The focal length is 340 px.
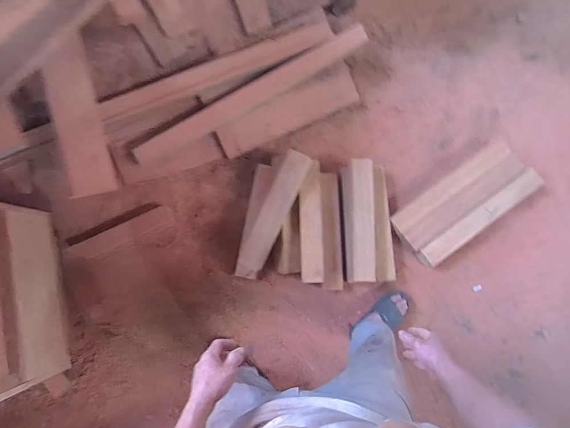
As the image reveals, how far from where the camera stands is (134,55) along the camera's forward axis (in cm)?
138.9

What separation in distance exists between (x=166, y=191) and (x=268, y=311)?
64.9 centimetres

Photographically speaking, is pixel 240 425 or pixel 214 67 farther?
pixel 214 67

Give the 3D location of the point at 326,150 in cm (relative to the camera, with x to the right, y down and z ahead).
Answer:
(17.5, -26.7, 143.6)

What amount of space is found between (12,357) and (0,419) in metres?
0.53

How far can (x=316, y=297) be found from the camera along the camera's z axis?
1.33m

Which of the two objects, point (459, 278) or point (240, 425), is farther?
point (459, 278)

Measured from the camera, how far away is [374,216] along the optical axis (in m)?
1.27

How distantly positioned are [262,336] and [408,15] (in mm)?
1493

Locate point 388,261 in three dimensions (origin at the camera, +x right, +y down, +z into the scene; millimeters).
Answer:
(383, 176, 1270)

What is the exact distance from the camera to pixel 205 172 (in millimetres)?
1422

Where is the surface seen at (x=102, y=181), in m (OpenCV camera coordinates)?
(-0.515, -0.092, 0.934)

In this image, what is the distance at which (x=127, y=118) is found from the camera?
52.89 inches

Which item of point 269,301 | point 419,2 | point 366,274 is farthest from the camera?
point 419,2

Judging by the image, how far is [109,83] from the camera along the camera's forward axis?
1.46 m

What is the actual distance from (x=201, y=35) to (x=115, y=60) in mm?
390

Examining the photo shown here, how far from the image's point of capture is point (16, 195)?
1248mm

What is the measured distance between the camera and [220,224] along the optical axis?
1.38 m

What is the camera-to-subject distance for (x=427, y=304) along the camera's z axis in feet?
4.34

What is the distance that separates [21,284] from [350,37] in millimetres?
1453

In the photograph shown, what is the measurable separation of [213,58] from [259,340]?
1149mm

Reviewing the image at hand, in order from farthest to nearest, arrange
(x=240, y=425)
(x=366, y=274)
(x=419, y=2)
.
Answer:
(x=419, y=2), (x=366, y=274), (x=240, y=425)
